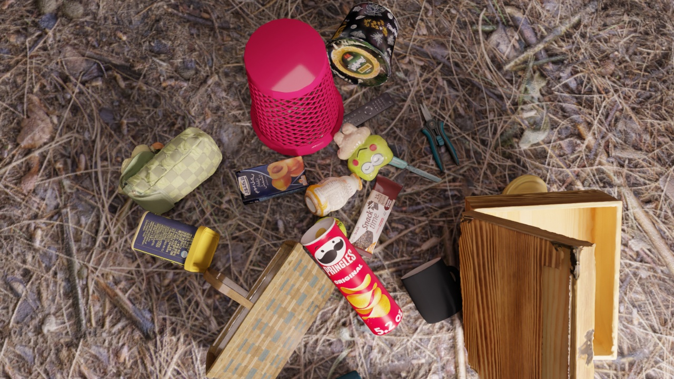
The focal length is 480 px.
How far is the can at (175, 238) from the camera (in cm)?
83.5
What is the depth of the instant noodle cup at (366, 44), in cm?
93.8
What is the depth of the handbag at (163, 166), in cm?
87.6
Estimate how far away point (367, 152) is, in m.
0.901
